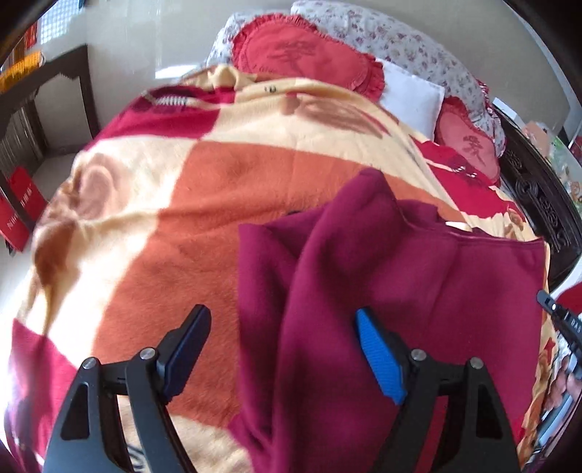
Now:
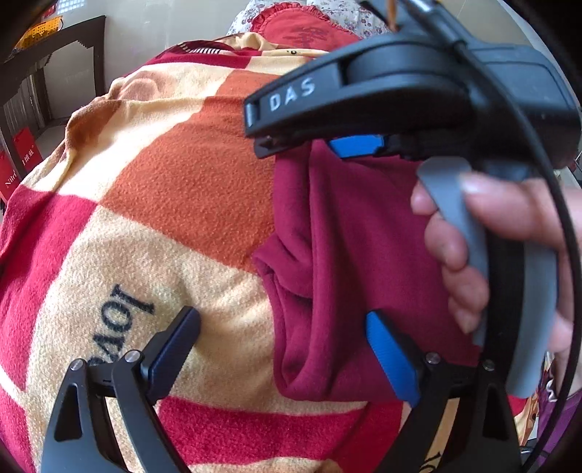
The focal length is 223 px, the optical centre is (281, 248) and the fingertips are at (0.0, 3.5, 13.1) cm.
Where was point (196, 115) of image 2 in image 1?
[152, 237]
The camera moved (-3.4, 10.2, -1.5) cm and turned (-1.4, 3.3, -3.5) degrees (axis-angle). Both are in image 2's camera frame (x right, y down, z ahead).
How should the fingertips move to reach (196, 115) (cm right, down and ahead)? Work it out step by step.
Same point in image 1: (152, 237)
Lens distortion: too large to triangulate
Depth by eye ≈ 16.1 cm
Right of the camera ≈ -7.5 cm
Down from the camera ≈ -11.7 cm
From the fingertips = (right, down, depth) − fingertips = (-7.5, -11.7, 16.1) − (0.0, 3.5, 13.1) = (-7.5, -15.2, 3.0) cm
Between the fingers? no
